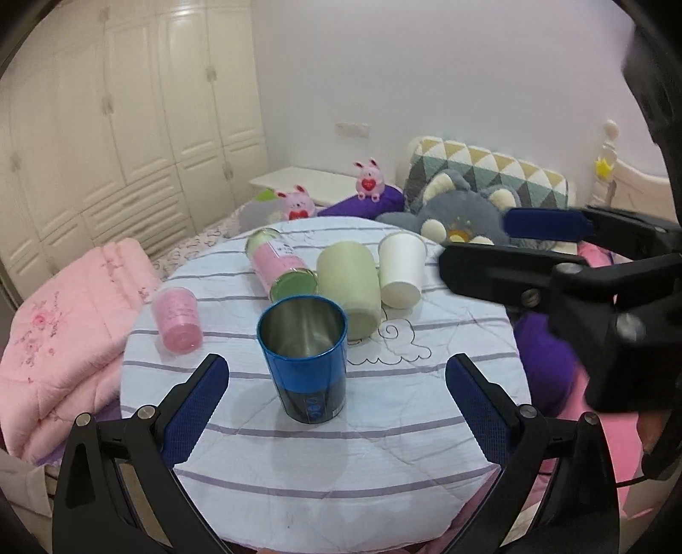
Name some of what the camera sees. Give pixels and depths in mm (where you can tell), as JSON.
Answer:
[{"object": "pink-and-green tin", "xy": [283, 266], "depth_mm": 322}, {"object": "folded pink quilt", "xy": [64, 341]}, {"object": "small pink cup", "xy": [177, 314], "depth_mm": 276}, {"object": "white cup", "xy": [402, 269], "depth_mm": 315}, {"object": "blue metal cup", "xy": [306, 362], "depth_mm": 163}, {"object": "round striped table", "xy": [323, 460], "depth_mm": 192}]

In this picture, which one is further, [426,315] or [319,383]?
[426,315]

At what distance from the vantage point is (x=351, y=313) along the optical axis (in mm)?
268

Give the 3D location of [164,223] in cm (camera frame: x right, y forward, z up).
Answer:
(-125.6, 160.7, 42.3)

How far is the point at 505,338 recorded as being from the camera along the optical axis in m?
0.276

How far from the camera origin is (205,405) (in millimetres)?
86

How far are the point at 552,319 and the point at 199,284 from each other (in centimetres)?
45.2

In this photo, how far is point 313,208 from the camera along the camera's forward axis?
2.577 feet

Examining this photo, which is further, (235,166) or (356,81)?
(235,166)

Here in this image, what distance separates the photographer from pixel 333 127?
1.418 meters

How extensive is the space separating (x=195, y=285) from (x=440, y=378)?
1.268 ft

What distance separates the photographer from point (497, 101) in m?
0.744

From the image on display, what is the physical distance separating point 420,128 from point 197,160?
1533mm

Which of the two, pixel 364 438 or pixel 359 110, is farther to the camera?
pixel 359 110

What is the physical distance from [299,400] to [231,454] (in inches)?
3.83

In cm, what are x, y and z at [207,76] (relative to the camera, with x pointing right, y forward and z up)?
(-92.8, 130.8, 148.9)

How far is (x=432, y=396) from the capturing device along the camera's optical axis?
0.232 m

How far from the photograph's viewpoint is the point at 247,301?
363mm
